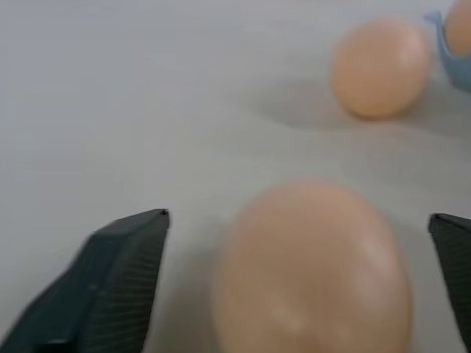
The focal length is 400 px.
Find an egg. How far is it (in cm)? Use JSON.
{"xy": [312, 300], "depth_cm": 7.6}
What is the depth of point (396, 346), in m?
0.078
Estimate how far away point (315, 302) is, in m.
0.076
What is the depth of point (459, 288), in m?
0.085
